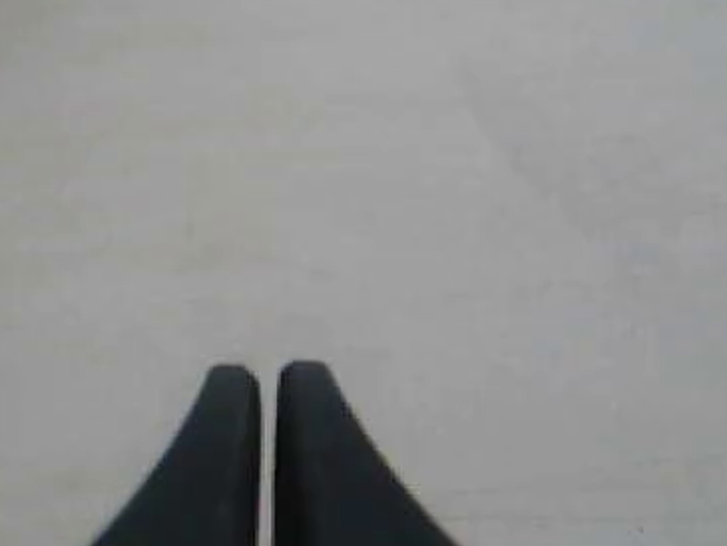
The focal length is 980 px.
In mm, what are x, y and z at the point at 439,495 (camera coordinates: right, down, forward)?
(21, 63, 296)

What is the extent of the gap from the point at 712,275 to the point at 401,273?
0.11 metres

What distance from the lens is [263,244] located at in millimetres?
381

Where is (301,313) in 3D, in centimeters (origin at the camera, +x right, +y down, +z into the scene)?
(-2.2, 1.4, 35.2)

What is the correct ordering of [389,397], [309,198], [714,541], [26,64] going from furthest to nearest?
[26,64] > [309,198] > [389,397] > [714,541]

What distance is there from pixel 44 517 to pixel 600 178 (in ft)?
0.81

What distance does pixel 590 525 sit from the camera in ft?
0.95

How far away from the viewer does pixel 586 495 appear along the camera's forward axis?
296 mm

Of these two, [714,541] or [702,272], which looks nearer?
[714,541]

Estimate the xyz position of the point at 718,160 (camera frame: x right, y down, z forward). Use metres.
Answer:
(0.142, -0.046, 0.412)

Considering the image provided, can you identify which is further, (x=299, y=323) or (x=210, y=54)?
(x=210, y=54)

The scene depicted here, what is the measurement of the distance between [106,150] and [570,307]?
0.703ft

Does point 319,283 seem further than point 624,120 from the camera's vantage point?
No

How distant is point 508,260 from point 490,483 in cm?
9.8

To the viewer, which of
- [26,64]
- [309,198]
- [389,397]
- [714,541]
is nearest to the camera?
[714,541]

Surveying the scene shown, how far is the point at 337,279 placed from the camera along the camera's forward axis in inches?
14.34

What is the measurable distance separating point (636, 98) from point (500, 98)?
0.06 m

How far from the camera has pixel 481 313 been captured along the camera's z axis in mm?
350

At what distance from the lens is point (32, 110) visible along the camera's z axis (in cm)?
46.1

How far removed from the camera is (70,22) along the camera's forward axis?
52.6 centimetres

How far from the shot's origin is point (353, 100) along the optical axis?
0.46 metres

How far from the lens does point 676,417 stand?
316mm

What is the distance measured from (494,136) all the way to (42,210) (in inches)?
7.73
